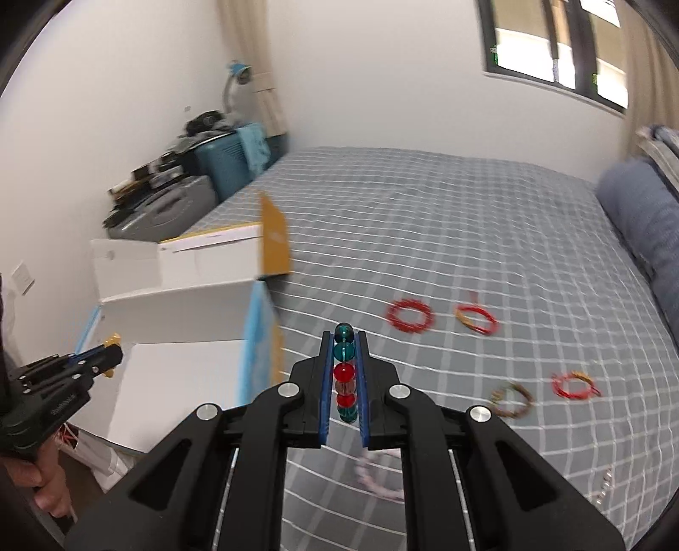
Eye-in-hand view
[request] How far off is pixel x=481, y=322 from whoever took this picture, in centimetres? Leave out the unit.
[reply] 38.3
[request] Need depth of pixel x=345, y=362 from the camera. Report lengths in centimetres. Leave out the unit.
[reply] 11.0
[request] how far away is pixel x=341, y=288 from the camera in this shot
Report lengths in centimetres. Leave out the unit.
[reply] 48.6
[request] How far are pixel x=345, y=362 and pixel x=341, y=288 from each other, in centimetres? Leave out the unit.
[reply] 37.6
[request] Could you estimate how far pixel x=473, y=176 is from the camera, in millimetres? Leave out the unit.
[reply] 838
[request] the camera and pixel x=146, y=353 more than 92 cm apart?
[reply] no
